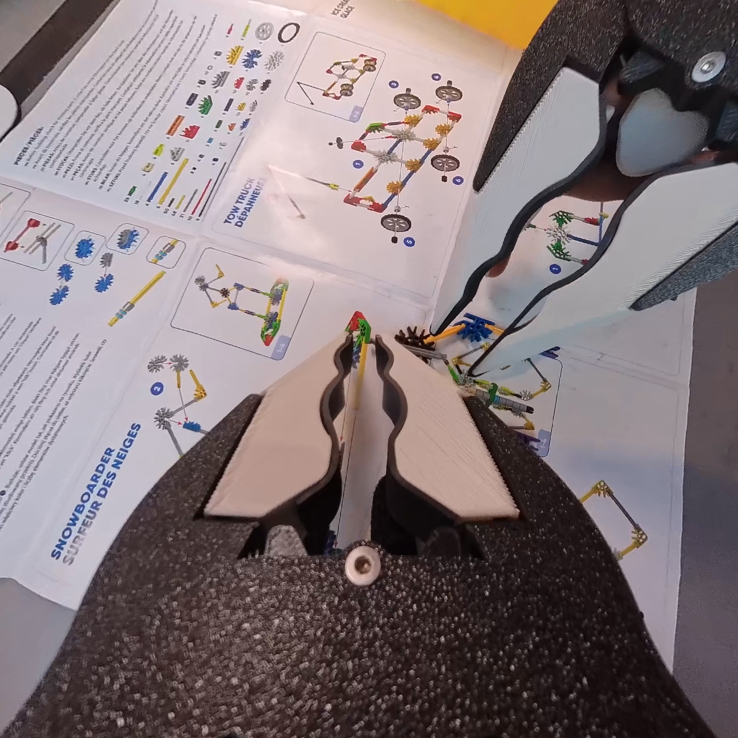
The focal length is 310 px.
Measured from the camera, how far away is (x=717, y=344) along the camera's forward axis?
176 millimetres

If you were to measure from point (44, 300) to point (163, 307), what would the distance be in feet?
0.212

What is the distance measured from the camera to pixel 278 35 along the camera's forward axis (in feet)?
0.738

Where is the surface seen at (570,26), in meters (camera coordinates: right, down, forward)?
(0.061, -0.104, 0.094)

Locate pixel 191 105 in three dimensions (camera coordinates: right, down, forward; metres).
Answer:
(-0.119, -0.176, 0.208)

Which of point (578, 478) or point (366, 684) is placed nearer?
point (366, 684)

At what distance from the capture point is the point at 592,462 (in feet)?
0.517

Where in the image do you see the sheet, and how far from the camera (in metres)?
[359,279], 0.180 metres

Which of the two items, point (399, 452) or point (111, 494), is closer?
point (399, 452)

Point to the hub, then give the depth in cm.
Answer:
(413, 335), 16.9 cm

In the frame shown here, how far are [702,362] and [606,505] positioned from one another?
0.332ft

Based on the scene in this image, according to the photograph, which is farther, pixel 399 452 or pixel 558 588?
pixel 399 452

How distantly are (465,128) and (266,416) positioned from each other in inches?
9.23

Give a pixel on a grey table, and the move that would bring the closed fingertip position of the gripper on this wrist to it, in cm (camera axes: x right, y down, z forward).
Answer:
[710,399], offset (18.5, 3.1, 1.5)

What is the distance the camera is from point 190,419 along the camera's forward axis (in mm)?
156

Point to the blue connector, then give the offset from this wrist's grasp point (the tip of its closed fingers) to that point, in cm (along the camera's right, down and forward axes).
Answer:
(475, 325), offset (5.9, -1.0, 2.0)

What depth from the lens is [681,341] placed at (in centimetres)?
17.6

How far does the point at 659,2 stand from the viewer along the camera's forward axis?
8.1 cm

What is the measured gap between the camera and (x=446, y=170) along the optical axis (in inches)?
7.91

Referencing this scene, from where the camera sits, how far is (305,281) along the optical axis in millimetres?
178

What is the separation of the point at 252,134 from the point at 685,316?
0.948ft
